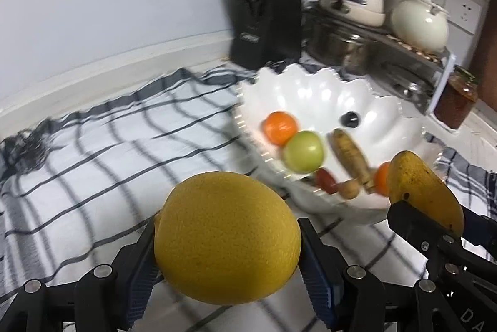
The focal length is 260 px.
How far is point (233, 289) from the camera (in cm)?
7.8
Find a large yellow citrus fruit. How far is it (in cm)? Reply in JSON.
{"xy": [227, 238], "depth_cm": 8.0}
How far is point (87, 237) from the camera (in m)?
0.218
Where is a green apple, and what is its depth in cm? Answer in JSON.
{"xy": [303, 151], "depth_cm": 27.1}
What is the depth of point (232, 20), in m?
0.527
